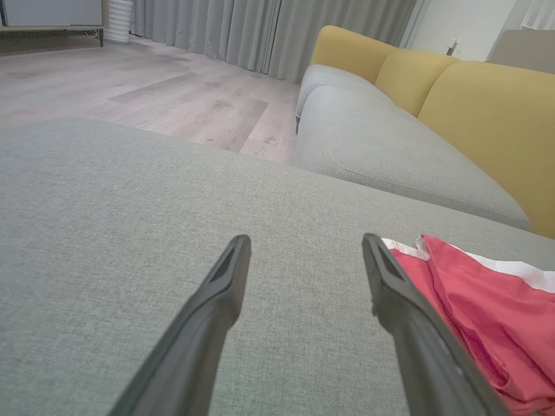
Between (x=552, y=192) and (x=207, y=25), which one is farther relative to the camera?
(x=207, y=25)

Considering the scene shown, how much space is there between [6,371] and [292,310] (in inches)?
6.01

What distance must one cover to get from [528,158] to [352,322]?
2.888 feet

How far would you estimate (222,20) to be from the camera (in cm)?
326.8

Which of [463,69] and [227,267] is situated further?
[463,69]

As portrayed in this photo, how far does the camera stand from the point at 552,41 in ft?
3.56

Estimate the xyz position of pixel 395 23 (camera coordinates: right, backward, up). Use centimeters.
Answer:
(132.8, -309.9, 208.4)

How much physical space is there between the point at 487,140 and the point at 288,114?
4.892 ft

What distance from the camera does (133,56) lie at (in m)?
2.51

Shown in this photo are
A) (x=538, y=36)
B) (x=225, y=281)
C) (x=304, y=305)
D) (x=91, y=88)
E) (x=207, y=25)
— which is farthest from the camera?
(x=207, y=25)

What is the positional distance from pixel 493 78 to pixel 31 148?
134.7 cm

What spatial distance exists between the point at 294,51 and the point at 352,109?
2.79 metres

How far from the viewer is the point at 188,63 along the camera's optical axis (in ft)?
9.27

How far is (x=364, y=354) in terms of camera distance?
175 mm

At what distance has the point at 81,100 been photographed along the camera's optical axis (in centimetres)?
142.2

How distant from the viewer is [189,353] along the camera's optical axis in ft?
0.20

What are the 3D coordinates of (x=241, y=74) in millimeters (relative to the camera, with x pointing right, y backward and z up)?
(-359, -3015, 1377)

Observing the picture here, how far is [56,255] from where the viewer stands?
0.646 feet

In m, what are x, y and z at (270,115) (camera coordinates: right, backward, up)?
(-0.041, -1.996, 0.637)

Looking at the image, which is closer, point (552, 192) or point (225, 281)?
point (225, 281)

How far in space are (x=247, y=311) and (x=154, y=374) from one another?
0.441ft

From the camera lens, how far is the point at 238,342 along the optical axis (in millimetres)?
168

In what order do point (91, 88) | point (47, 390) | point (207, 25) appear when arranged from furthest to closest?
point (207, 25) → point (91, 88) → point (47, 390)
